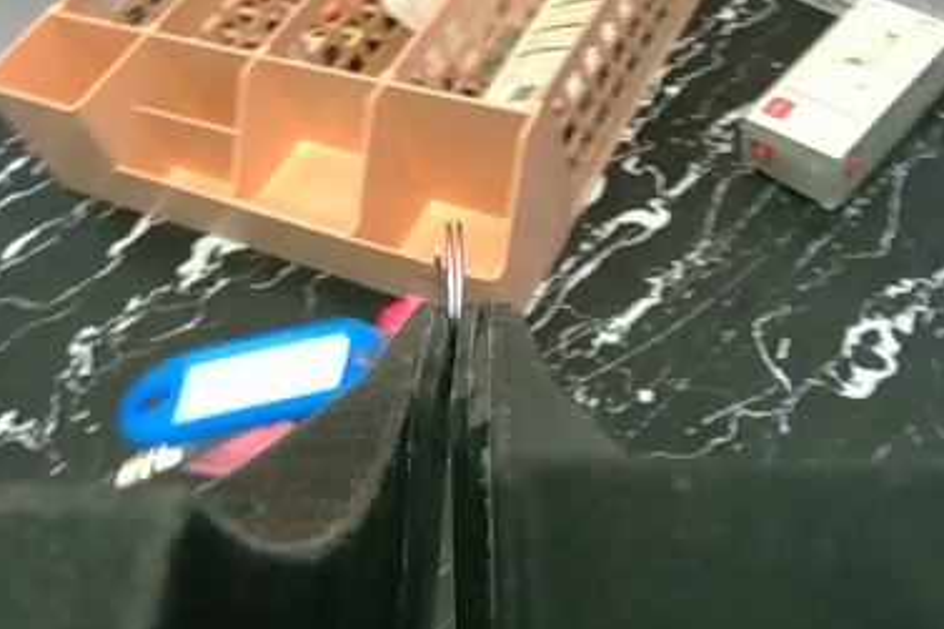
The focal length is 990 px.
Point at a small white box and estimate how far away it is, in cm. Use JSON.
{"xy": [852, 96], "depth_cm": 47.9}
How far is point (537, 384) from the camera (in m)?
0.107
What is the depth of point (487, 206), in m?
0.513
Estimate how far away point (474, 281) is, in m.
0.449
